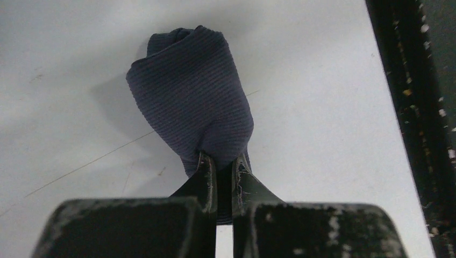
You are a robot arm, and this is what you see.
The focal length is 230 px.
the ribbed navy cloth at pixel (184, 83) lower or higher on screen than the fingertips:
higher
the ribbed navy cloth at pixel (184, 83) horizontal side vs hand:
left
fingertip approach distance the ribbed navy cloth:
17 millimetres
